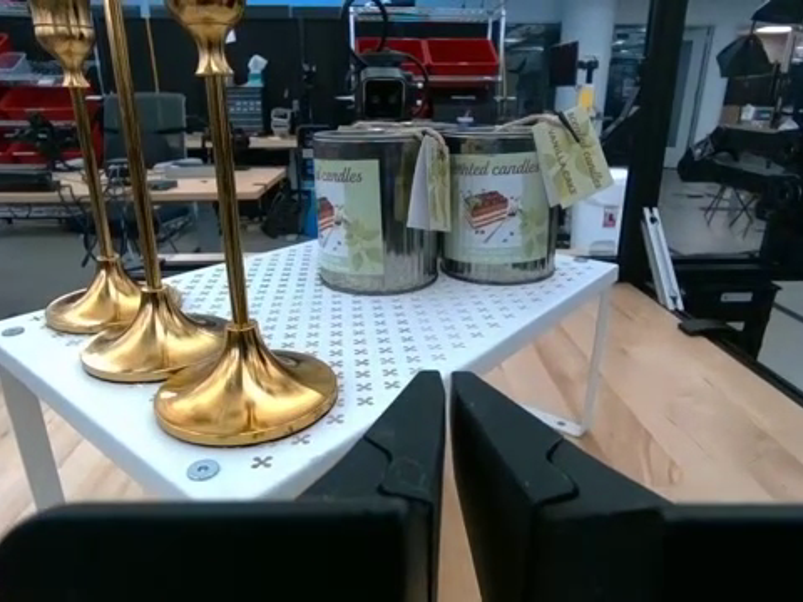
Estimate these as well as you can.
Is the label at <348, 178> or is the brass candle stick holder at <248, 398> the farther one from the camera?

the label

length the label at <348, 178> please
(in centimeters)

roughly 6.4 centimeters

